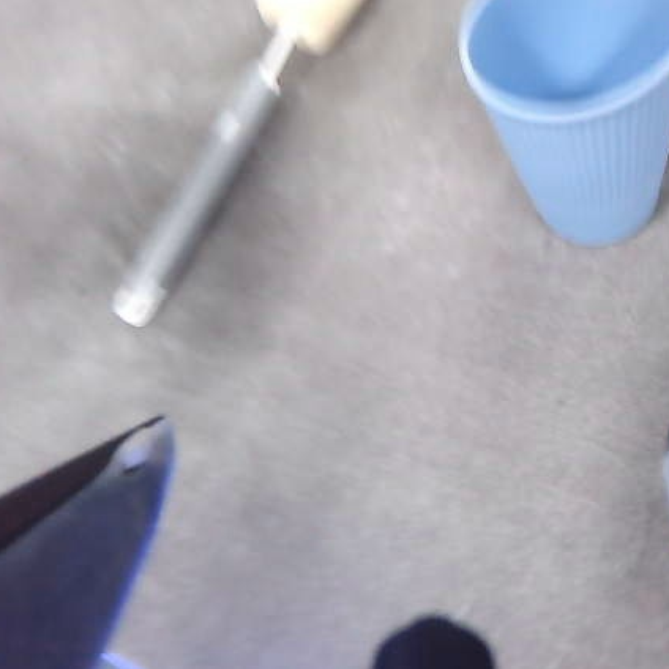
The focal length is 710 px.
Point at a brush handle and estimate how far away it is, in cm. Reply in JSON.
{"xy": [163, 256], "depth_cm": 39.1}
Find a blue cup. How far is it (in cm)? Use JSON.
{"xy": [576, 32], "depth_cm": 29.3}
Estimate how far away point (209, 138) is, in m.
0.44
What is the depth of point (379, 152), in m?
0.40
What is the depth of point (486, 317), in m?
0.33
